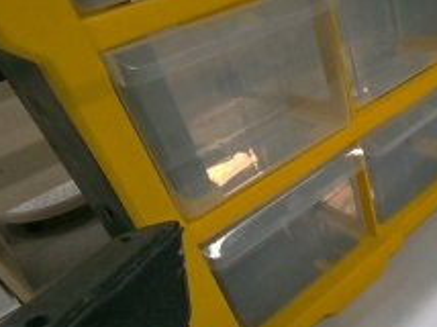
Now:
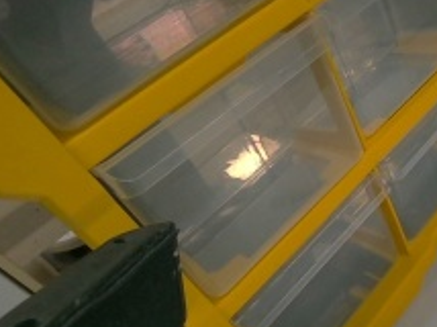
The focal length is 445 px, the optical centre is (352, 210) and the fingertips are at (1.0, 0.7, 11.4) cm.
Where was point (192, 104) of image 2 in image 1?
[205, 20]
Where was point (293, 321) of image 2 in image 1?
[256, 276]
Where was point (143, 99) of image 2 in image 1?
[162, 1]
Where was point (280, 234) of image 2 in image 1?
[260, 176]
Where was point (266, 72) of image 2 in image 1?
[275, 13]
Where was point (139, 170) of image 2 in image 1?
[145, 60]
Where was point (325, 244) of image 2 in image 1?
[301, 196]
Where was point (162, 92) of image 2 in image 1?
[180, 1]
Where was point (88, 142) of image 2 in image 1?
[103, 25]
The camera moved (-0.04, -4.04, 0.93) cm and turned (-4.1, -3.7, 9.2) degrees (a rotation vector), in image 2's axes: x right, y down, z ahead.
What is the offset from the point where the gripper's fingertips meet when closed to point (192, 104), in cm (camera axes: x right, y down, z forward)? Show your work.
Same point in image 1: (205, 20)
Lens distortion: small
Without the rotation = (205, 20) rotated by (4.1, 3.7, -9.2) degrees = (201, 10)
Parallax in y = 10 - 104 = -94 px
Pixels from centre = 10 - 210 = -200 px
Depth = (focal length * move down - pixels from centre * move ahead) / parallax = (445 * (-4.04) - (-200) * 0.93) / (-94) = (-1797.8 - (-186)) / (-94) = -1611.8 / (-94) = 17.1 cm
Right of the camera = (x - centre x) * depth / focal length = (192 - 352) * 17.1 / 445 = -6.1 cm
Down from the camera = (y - centre y) * depth / focal length = (104 - 210) * 17.1 / 445 = -4.1 cm
From the fingertips = (right, down, depth) - fingertips = (-6.1, -4.1, 17.1) - (1.0, 0.7, 11.4) = (-7.1, -4.8, 5.7) cm
Between the fingers? no
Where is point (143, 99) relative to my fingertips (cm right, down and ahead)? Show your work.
Same point in image 1: (162, 1)
Lens distortion: small
Without the rotation = (162, 1) rotated by (4.1, 3.7, -9.2) degrees = (156, -1)
Parallax in y = -1 - 99 = -100 px
Pixels from centre = -1 - 210 = -211 px
Depth = (focal length * move down - pixels from centre * move ahead) / parallax = (445 * (-4.04) - (-211) * 0.93) / (-100) = (-1797.8 - (-196.23)) / (-100) = -1601.57 / (-100) = 16.0 cm
Right of the camera = (x - centre x) * depth / focal length = (143 - 352) * 16.0 / 445 = -7.5 cm
Down from the camera = (y - centre y) * depth / focal length = (99 - 210) * 16.0 / 445 = -4.0 cm
From the fingertips = (right, down, depth) - fingertips = (-7.5, -4.0, 16.0) - (1.0, 0.7, 11.4) = (-8.5, -4.7, 4.6) cm
Between the fingers? no
